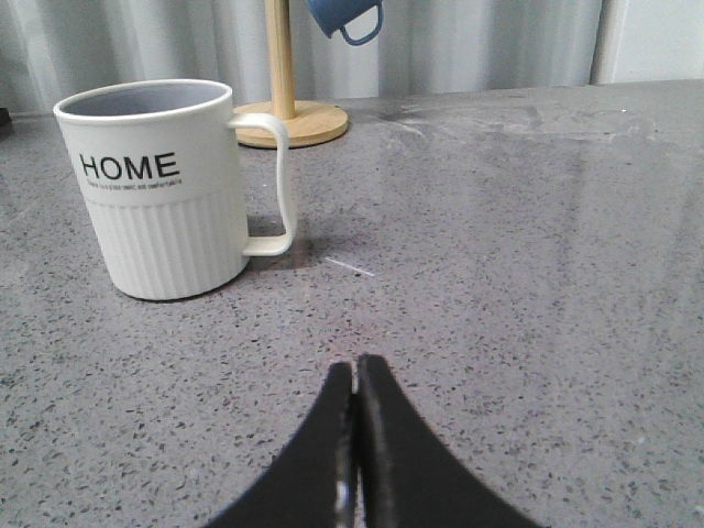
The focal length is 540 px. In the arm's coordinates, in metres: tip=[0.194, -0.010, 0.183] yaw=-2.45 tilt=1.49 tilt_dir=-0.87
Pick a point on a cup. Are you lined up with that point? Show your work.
Cup: at (165, 188)
Where the gripper would land if lowered vertically: below the image
Offset right in the image ≈ -0.084 m
Offset up in the image ≈ 0.142 m
Image right, in the arm's axes = (cos(yaw), sin(yaw)) = (cos(-2.45), sin(-2.45)) = (-0.770, -0.638)
Image up, in the arm's axes = (-sin(yaw), cos(yaw)) = (0.638, -0.770)
Move = offset right * image right + offset up * image up = -0.084 * (-0.770, -0.638) + 0.142 * (0.638, -0.770) = (0.155, -0.056) m
New position = tip + move = (0.194, -0.010) + (0.155, -0.056) = (0.349, -0.066) m
Length of the move = sqrt(0.155^2 + (-0.056)^2) = 0.165 m
Lined up (within 0.02 m)? 0.165 >= 0.02, so no
